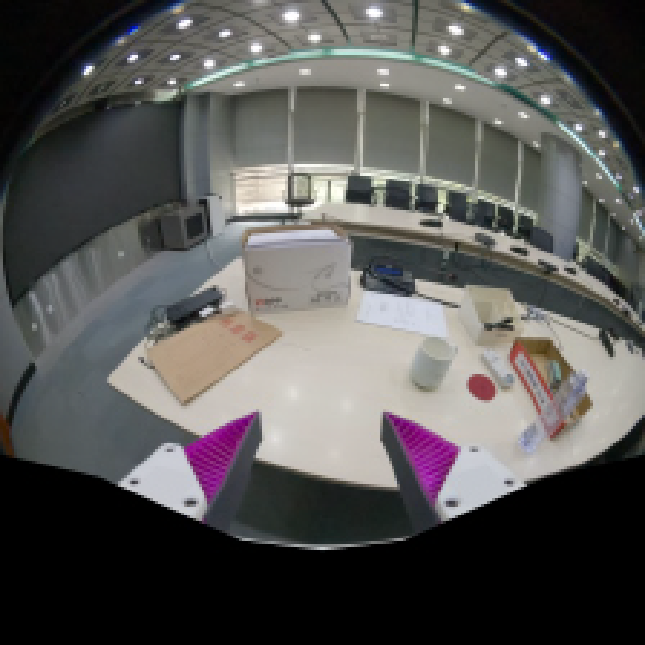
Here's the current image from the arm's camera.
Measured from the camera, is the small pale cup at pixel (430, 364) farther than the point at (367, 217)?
No
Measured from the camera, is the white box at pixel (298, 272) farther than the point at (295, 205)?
No
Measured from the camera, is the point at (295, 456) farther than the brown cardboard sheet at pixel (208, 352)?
No
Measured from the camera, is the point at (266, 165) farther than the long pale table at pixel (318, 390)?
Yes
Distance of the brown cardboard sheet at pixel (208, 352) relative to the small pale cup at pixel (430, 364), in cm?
Straight line: 54.7 cm.
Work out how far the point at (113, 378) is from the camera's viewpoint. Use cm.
It's roughly 50.0 cm from the lens.
